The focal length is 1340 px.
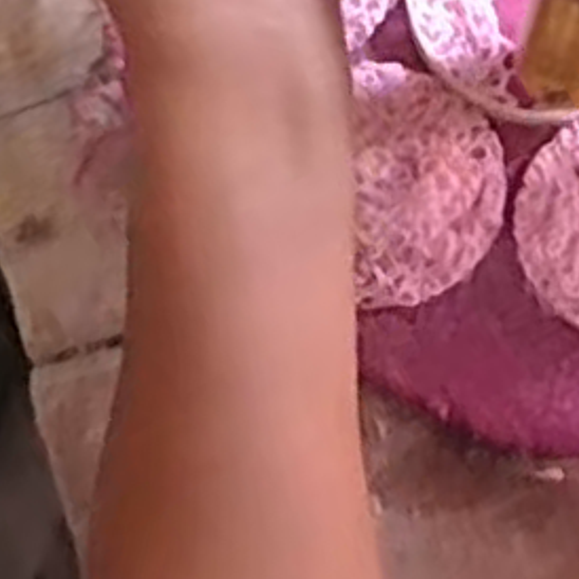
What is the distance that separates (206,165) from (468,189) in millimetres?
121

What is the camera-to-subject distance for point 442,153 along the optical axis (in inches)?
16.90

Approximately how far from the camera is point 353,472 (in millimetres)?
358

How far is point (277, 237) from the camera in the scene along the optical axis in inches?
13.46

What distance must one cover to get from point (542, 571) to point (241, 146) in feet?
0.550

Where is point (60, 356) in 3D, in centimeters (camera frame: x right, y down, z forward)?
(-7.4, 2.2, 44.0)

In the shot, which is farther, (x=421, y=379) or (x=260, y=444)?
(x=421, y=379)

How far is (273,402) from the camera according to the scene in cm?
34.1

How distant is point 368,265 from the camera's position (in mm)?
424

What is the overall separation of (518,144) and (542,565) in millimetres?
135

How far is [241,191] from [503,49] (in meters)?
0.144

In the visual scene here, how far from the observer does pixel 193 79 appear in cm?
33.2

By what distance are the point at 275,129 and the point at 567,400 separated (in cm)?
14.0

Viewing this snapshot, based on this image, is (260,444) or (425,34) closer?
(260,444)

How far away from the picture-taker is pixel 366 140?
43.2cm

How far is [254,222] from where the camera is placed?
339mm

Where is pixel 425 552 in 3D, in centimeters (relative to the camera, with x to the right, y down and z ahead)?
(4.2, 8.2, 41.2)

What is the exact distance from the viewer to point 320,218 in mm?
348

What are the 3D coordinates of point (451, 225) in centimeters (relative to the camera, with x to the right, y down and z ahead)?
(5.1, -2.1, 42.4)

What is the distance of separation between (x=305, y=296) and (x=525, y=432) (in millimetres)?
105
